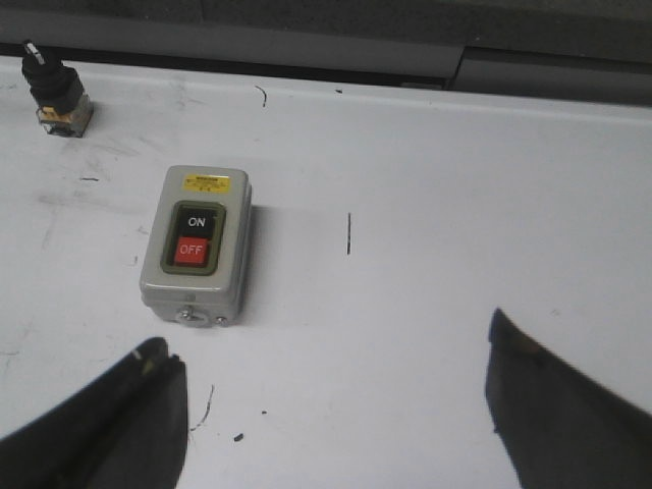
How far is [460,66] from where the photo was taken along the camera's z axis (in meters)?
0.46

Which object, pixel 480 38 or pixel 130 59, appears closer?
pixel 480 38

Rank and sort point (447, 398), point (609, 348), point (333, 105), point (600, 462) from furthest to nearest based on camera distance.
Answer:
point (333, 105), point (609, 348), point (447, 398), point (600, 462)

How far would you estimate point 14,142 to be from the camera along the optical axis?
0.41 metres

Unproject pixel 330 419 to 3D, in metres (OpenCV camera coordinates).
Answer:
(0.005, 0.116, 0.313)

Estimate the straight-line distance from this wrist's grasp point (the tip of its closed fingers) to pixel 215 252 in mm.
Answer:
205

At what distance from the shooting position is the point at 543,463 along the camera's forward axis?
0.09 m

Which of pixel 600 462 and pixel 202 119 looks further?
pixel 202 119

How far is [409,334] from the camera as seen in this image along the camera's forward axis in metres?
0.35

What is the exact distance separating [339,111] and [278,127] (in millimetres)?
59

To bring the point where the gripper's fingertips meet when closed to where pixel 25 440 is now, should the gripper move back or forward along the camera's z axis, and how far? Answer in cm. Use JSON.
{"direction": "back", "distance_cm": 4.3}

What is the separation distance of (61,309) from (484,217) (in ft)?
1.04

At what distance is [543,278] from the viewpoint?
14.77 inches

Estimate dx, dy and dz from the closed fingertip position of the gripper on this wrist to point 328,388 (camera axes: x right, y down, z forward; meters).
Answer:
(0.001, 0.068, 0.206)

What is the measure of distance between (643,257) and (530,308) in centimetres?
10.9

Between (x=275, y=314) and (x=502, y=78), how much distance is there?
0.31 meters

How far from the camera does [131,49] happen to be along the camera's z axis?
1.524 feet

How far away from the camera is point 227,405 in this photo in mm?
313

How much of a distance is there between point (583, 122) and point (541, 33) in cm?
10.5

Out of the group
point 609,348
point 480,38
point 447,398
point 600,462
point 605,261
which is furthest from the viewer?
point 480,38

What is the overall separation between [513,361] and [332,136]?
0.36 meters

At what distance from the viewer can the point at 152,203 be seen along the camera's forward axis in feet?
1.28

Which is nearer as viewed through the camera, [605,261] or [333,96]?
[605,261]

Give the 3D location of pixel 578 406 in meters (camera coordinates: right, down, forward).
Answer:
(0.040, 0.027, 0.079)

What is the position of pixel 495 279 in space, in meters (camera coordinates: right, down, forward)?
(0.128, 0.035, 0.372)

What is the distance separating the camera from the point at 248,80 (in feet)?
1.52

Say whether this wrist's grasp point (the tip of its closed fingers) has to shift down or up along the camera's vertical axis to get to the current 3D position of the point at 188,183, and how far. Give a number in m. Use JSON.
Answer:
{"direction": "up", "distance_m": 0.065}
